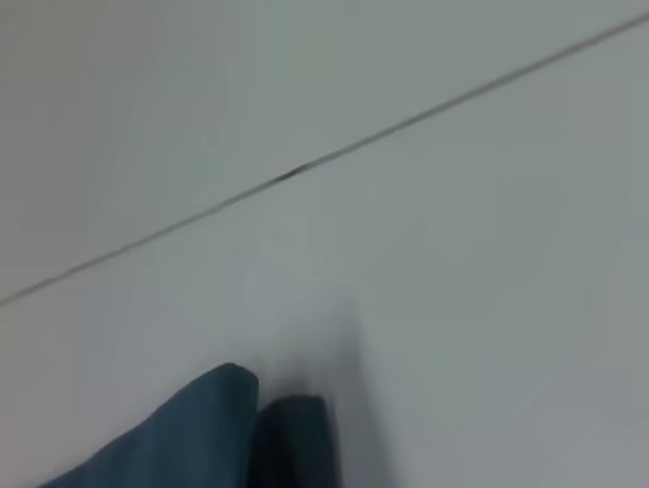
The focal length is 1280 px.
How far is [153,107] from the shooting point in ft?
1.754

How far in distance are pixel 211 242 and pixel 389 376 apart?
0.106m

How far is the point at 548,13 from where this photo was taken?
1.365 ft

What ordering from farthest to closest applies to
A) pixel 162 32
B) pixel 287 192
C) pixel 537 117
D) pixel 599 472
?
pixel 162 32 → pixel 287 192 → pixel 537 117 → pixel 599 472

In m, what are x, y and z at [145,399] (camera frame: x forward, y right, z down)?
(0.478, -0.066, 0.057)

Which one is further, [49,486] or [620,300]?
[49,486]

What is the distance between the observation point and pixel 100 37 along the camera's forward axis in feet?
1.893

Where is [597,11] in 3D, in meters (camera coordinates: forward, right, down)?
(0.404, 0.087, -0.074)

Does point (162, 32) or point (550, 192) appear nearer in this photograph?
point (550, 192)

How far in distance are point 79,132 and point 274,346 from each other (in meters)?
0.170

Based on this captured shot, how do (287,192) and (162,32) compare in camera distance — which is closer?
(287,192)

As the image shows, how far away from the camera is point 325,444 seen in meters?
0.410

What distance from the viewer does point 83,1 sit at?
0.596 metres

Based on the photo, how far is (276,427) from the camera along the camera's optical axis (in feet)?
1.375

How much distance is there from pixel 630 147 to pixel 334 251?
11.3cm

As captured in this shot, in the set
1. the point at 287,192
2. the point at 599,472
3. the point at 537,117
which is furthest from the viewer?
the point at 287,192

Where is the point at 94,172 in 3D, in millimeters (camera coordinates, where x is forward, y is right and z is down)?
(545, -97, -30)

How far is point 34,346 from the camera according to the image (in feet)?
1.739

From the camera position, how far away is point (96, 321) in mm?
511

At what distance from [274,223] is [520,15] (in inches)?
4.55

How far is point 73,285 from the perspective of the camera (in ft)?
1.730

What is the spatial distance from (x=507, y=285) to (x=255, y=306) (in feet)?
0.345

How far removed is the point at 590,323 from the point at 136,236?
211 mm
